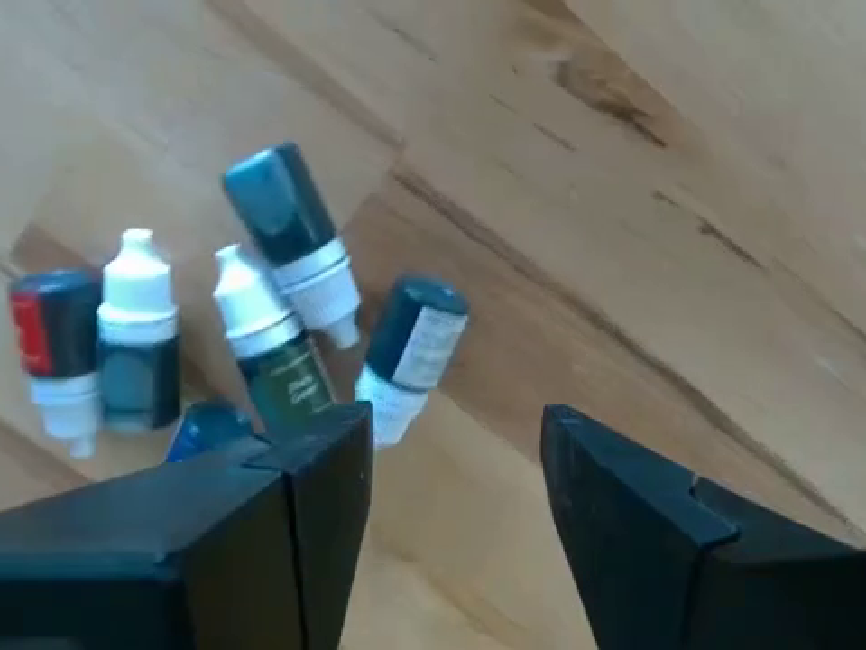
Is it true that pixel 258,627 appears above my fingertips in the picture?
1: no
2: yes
1
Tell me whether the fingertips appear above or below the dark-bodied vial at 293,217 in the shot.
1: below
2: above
1
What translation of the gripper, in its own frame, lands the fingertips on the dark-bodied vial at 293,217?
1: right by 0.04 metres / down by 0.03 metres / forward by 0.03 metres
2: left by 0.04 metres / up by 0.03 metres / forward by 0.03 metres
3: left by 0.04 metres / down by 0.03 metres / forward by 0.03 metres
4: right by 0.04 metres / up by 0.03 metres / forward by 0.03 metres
2
